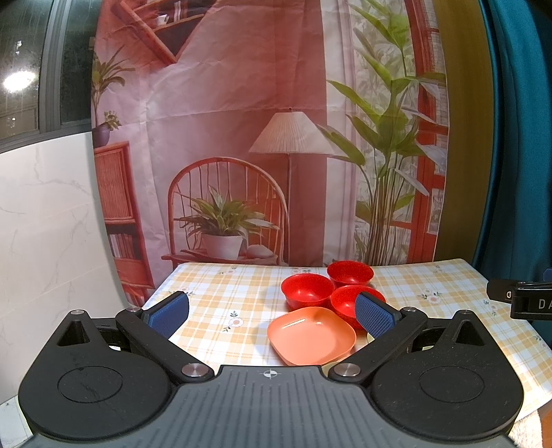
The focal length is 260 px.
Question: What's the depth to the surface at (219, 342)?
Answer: About 47.4 centimeters.

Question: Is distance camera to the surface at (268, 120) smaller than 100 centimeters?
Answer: Yes.

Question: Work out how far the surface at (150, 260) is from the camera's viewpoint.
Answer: About 94.1 centimeters.

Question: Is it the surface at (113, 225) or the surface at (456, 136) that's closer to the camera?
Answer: The surface at (456, 136).

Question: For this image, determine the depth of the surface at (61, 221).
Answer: About 83.0 centimeters.

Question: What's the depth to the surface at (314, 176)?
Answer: About 74.7 centimeters.

